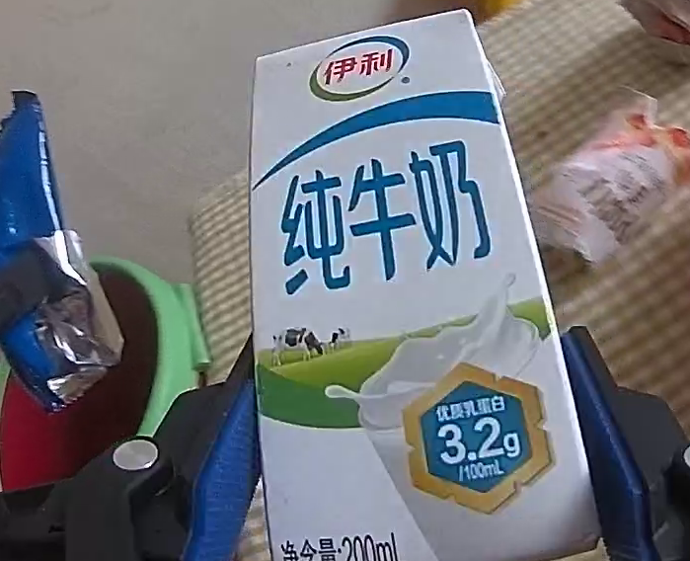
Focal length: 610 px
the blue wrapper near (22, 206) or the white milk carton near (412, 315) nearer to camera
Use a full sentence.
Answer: Between the blue wrapper near (22, 206) and the white milk carton near (412, 315), the one more in the foreground is the white milk carton.
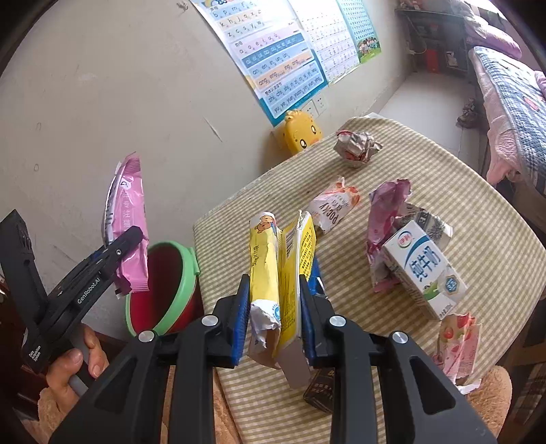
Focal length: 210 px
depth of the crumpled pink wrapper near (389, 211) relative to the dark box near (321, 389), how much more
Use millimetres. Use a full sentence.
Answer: Compared with the dark box near (321, 389), the crumpled pink wrapper near (389, 211) is farther from the lens by 55mm.
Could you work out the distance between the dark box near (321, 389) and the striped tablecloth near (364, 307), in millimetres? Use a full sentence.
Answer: The segment joining the dark box near (321, 389) and the striped tablecloth near (364, 307) has a length of 114mm.
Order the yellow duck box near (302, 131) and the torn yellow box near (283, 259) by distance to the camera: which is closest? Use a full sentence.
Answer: Looking at the yellow duck box near (302, 131) and the torn yellow box near (283, 259), what sits nearer the lens is the torn yellow box.
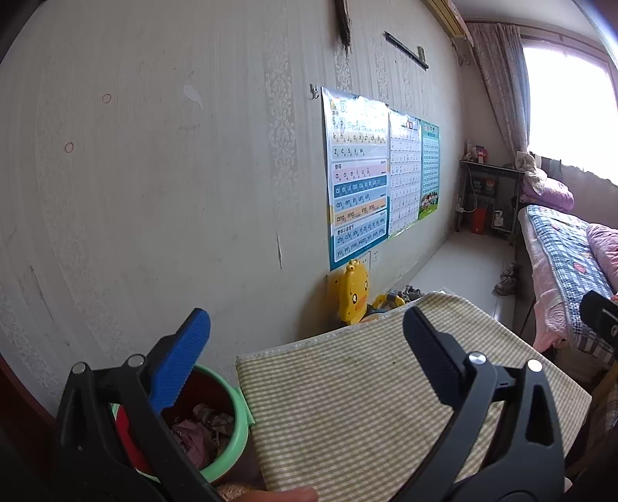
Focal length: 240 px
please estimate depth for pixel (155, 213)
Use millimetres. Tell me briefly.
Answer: The z-distance from the camera to pixel (155, 213) is 387mm.
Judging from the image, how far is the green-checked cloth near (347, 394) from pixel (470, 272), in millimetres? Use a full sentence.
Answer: The segment joining the green-checked cloth near (347, 394) and pixel (470, 272) has a length of 1528mm.
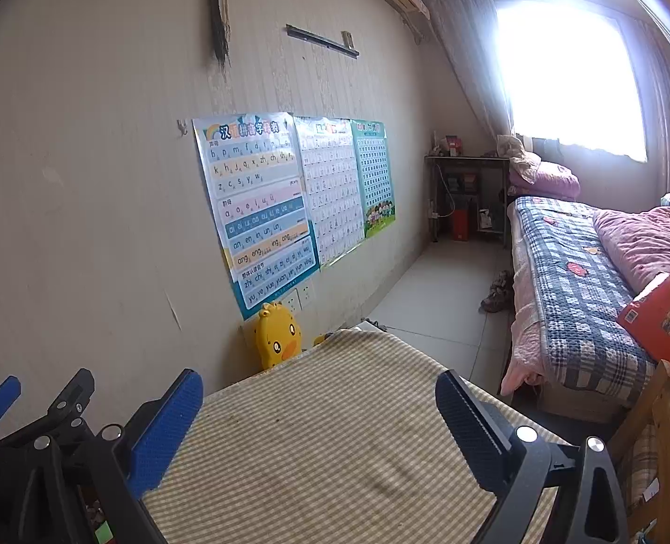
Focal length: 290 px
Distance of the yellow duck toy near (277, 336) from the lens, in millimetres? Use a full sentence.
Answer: The yellow duck toy near (277, 336) lies at roughly 828mm from the camera.
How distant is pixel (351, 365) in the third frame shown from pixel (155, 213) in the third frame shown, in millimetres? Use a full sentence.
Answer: Taking depth into account, pixel (155, 213) in the third frame shown and pixel (351, 365) in the third frame shown are 457mm apart.
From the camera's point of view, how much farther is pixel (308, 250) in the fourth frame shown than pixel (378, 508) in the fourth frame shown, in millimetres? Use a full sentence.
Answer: The distance from the camera to pixel (308, 250) in the fourth frame shown exceeds that to pixel (378, 508) in the fourth frame shown by 793mm.
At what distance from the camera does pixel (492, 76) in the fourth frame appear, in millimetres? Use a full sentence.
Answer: The camera depth at pixel (492, 76) in the fourth frame is 1736mm.
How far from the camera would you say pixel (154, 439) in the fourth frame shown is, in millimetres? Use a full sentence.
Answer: As far as I can tell, pixel (154, 439) in the fourth frame shown is 65mm from the camera.
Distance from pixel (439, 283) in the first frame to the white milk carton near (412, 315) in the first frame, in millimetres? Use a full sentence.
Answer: A string stretched from the white milk carton near (412, 315) in the first frame to pixel (439, 283) in the first frame would measure 7mm.
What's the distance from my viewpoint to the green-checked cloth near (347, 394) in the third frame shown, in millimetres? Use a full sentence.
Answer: The camera's distance to the green-checked cloth near (347, 394) in the third frame shown comes out to 320mm.
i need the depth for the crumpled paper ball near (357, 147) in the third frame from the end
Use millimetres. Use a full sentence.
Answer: Measured from the camera, the crumpled paper ball near (357, 147) in the third frame from the end is 315mm away.
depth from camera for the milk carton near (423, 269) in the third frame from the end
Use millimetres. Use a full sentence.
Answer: As far as I can tell, the milk carton near (423, 269) in the third frame from the end is 178mm from the camera.
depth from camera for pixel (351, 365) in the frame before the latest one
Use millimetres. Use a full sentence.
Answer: From where the picture was taken, pixel (351, 365) in the frame before the latest one is about 376mm away.
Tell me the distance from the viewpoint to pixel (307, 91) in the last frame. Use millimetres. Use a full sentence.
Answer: Pixel (307, 91) in the last frame has a depth from the camera of 926mm.
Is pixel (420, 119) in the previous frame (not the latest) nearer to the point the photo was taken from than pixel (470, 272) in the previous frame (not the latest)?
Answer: Yes
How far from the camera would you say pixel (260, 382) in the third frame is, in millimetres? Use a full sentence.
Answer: From the lens, pixel (260, 382) in the third frame is about 346mm away.
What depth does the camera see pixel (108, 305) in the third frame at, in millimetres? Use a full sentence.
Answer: Seen from the camera, pixel (108, 305) in the third frame lies at a depth of 344mm.
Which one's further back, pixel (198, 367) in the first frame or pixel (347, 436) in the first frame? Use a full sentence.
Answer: From the camera's viewpoint, the farther of pixel (198, 367) in the first frame and pixel (347, 436) in the first frame is pixel (198, 367) in the first frame.
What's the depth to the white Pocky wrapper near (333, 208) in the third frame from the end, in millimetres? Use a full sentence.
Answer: The white Pocky wrapper near (333, 208) in the third frame from the end is at a depth of 298mm.
